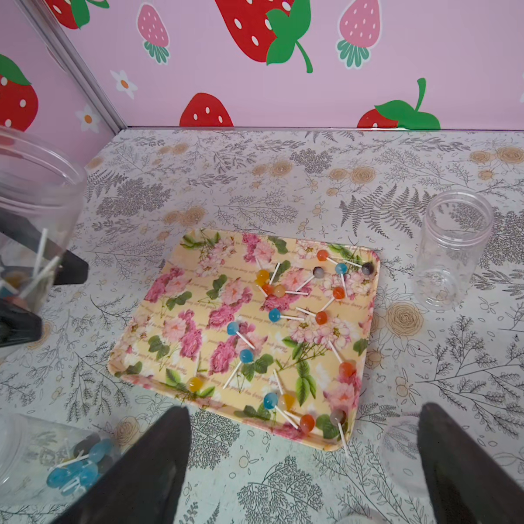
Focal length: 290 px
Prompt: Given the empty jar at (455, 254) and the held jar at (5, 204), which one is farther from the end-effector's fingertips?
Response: The empty jar.

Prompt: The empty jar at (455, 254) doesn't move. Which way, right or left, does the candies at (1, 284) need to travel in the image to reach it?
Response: Right.

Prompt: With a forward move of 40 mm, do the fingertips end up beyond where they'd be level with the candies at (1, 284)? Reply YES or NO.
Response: NO.

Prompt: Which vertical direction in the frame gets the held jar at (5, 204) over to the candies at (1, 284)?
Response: Down.

